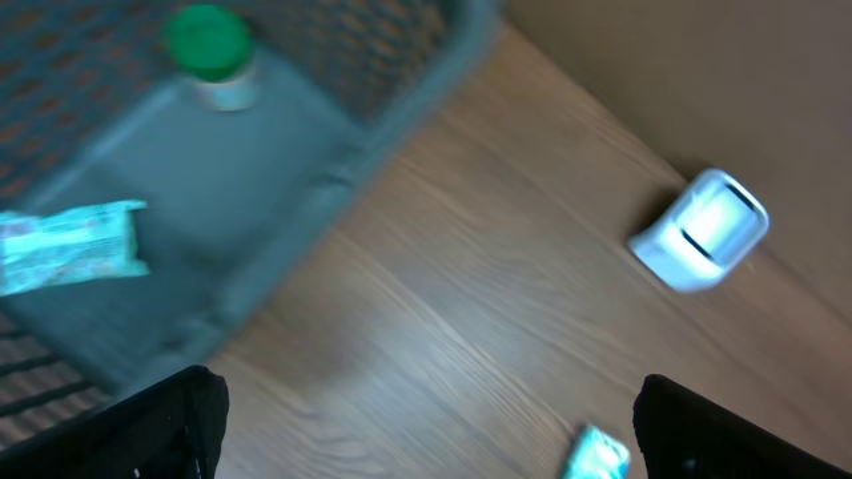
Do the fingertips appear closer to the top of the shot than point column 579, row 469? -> yes
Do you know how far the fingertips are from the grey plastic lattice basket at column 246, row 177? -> 416 mm
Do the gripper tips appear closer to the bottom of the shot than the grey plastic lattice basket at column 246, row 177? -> yes
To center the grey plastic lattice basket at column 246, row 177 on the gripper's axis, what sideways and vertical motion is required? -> left by 190 mm and down by 67 mm
